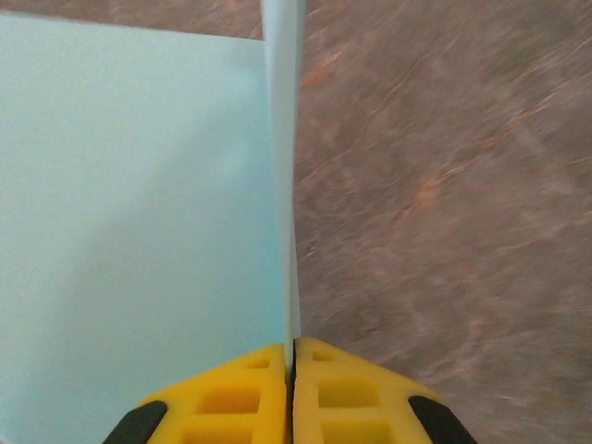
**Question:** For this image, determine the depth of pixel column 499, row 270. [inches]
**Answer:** roughly 7.3 inches

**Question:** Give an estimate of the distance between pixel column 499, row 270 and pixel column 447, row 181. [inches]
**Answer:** roughly 2.1 inches

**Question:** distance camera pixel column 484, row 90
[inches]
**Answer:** roughly 8.1 inches

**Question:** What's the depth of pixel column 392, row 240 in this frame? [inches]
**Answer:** roughly 7.8 inches

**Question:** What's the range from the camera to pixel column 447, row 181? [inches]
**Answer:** roughly 7.9 inches

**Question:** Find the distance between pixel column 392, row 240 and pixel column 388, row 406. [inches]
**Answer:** roughly 5.7 inches

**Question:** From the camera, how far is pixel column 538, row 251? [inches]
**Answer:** roughly 7.2 inches

